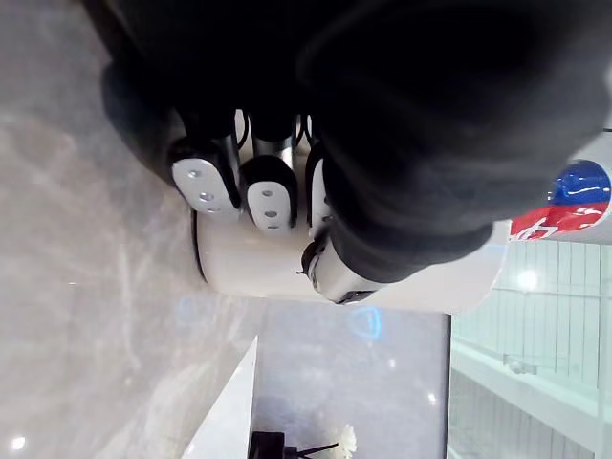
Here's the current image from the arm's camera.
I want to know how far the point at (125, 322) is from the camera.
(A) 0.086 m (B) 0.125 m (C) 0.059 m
A
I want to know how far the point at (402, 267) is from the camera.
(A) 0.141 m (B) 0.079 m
B
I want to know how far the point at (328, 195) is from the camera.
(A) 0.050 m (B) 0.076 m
B
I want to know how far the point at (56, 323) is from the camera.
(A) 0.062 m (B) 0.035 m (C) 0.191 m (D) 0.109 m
A
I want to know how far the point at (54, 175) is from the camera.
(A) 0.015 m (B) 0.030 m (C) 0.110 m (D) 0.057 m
D
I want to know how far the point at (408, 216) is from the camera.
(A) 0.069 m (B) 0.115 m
A
